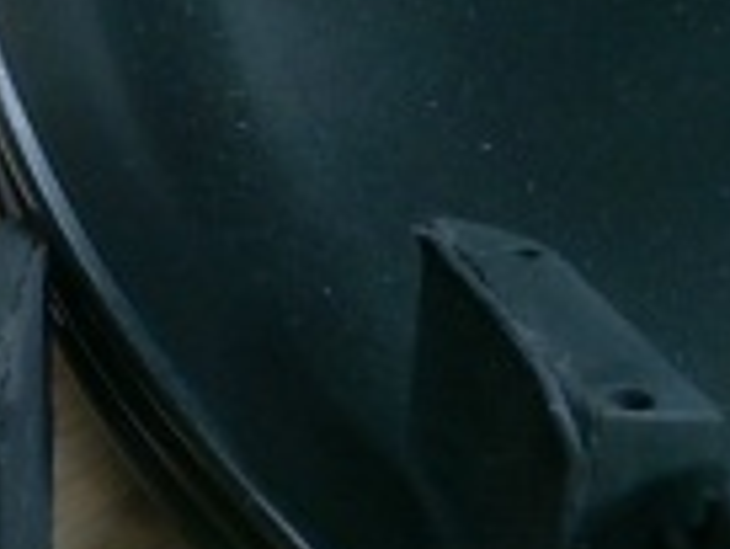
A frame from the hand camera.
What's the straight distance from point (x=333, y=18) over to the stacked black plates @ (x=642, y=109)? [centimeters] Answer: 5.5
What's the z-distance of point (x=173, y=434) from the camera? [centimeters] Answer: 9.5
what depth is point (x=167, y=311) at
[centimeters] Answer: 11.4
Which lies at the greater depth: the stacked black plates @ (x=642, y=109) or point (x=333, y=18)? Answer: stacked black plates @ (x=642, y=109)
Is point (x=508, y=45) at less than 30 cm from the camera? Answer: yes
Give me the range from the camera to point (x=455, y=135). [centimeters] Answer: 17.2
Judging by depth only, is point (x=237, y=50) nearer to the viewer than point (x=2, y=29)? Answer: no
